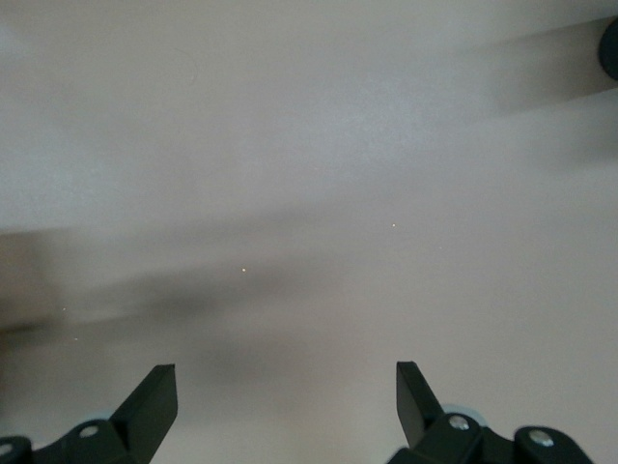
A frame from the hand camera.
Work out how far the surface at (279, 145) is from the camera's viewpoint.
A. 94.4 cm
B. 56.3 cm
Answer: B
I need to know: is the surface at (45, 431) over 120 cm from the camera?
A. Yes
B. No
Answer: B
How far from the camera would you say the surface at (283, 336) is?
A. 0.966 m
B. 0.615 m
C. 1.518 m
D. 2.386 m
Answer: B
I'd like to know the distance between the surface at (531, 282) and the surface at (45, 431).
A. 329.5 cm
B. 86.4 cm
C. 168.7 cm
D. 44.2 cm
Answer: B
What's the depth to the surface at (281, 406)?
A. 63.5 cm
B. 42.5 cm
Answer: A
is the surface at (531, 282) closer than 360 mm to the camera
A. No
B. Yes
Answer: A
